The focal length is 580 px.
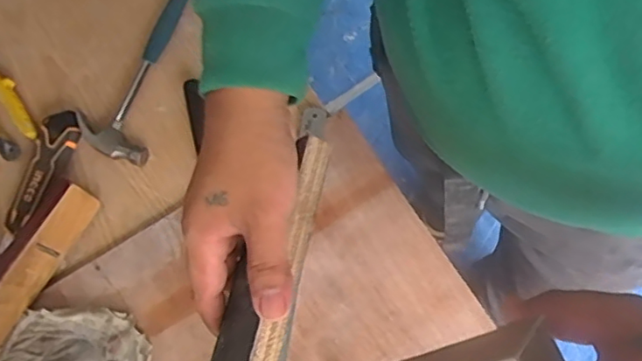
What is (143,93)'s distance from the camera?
0.723m

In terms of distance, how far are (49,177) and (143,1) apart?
9.96 inches

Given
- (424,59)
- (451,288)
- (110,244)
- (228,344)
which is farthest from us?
(110,244)

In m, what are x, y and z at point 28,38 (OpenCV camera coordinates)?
(-0.379, -0.185, 0.778)

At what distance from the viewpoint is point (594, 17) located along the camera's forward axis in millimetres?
222

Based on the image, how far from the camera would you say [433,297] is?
0.621 meters

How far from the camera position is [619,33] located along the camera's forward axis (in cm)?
22.0

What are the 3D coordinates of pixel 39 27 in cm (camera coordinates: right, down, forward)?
(-36.1, -19.7, 77.0)

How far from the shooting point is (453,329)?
0.610 meters

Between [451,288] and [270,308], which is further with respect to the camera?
[451,288]

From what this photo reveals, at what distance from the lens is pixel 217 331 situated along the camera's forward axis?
14.71 inches

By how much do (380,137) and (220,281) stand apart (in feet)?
3.398

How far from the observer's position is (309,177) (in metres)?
0.369

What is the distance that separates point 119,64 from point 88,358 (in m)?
0.358

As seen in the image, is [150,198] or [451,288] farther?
[150,198]

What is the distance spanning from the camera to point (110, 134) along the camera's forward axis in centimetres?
70.3

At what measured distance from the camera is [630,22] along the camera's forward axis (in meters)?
0.216

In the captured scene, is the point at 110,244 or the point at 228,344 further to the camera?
the point at 110,244

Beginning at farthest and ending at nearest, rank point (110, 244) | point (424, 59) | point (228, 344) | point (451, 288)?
point (110, 244) → point (451, 288) → point (228, 344) → point (424, 59)

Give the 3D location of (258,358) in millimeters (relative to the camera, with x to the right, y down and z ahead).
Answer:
(-35, 101, 324)

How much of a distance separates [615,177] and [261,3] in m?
0.206

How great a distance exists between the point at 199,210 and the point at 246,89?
0.240 ft

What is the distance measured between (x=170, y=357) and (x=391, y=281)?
0.833 feet
